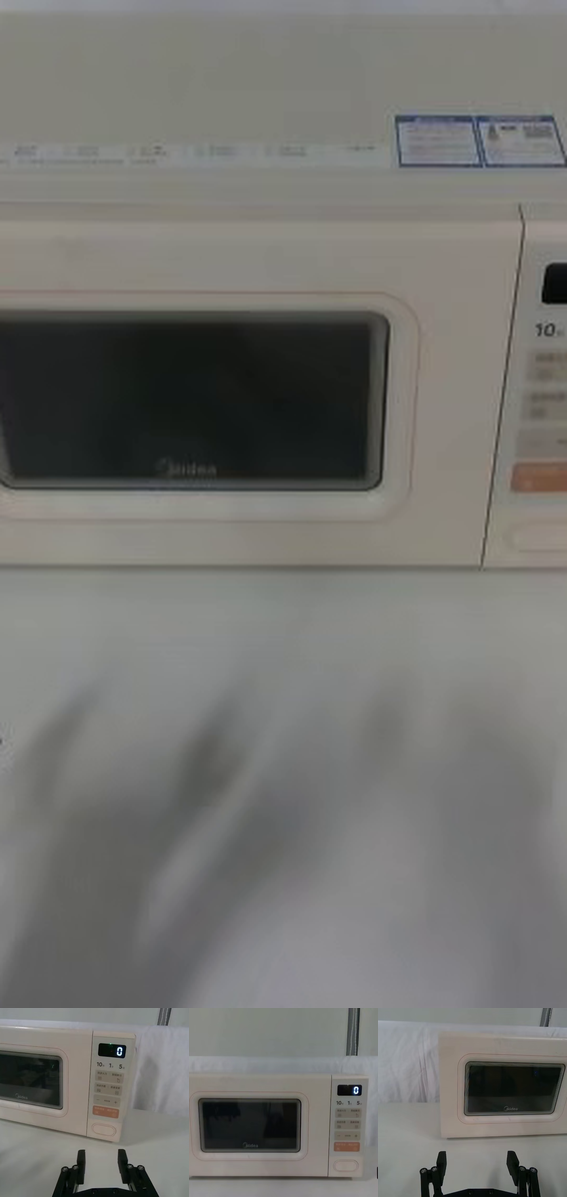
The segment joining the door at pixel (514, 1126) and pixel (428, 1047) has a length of 0.467 metres.
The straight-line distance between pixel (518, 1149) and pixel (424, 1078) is 0.487 metres.
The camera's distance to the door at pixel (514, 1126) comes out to 0.399 metres.
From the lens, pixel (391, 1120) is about 0.492 metres away.
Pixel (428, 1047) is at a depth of 0.631 metres.
